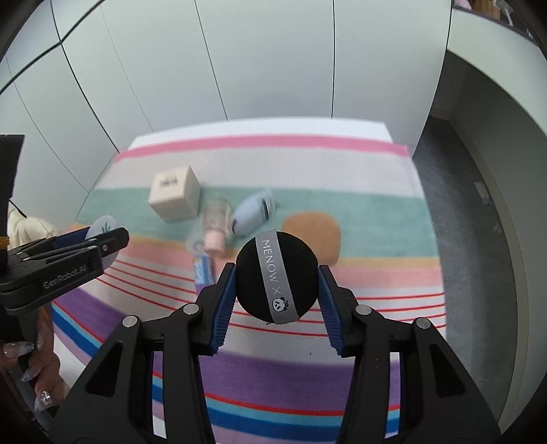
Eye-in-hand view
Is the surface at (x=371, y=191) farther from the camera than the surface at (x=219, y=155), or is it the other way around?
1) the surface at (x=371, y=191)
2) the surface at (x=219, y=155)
2
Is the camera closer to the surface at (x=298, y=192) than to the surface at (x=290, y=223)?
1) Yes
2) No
2
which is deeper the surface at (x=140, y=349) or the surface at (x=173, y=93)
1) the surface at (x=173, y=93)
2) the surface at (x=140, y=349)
1
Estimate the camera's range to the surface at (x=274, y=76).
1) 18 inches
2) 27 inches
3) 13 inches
2
